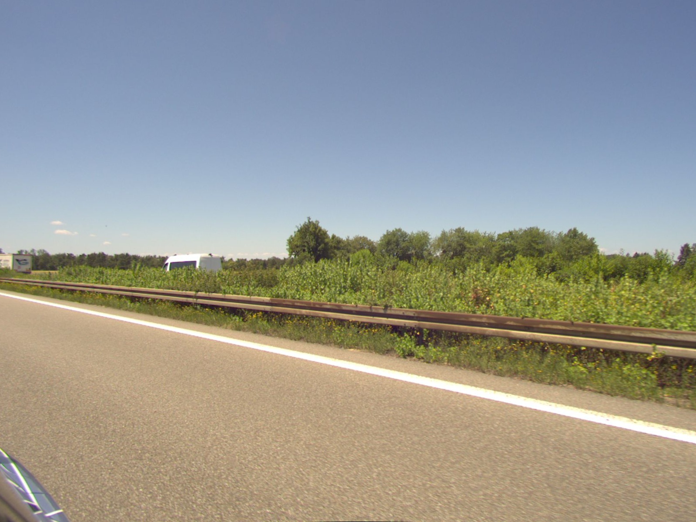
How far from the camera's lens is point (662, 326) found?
16.3 feet

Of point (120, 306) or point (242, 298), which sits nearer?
point (242, 298)

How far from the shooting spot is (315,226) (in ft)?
215

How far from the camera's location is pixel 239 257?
29.2 meters

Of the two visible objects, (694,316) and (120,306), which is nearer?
(694,316)

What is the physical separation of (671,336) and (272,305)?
7368 mm

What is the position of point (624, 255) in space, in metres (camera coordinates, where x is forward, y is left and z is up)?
(29.64, -19.34, 0.42)

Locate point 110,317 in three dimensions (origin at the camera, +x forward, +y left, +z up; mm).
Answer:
(13086, 7016, -1612)

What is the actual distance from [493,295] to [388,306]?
77.3 inches

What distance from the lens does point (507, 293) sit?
25.1 ft

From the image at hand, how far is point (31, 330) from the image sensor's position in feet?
34.4

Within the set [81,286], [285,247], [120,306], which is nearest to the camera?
[120,306]

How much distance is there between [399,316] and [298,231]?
65154 millimetres

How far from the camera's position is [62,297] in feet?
64.6

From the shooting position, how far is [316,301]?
31.4 feet

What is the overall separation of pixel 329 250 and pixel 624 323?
214ft

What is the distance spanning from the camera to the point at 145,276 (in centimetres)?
1881

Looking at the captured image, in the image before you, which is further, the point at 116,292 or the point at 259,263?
the point at 116,292

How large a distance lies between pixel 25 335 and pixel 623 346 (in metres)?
11.4

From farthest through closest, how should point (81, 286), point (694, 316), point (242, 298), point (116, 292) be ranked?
point (81, 286), point (116, 292), point (242, 298), point (694, 316)

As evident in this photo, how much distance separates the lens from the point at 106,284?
56.5 ft

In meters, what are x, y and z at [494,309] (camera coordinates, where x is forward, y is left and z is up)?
(6.91, -2.36, -0.76)

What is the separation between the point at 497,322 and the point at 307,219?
60303 mm
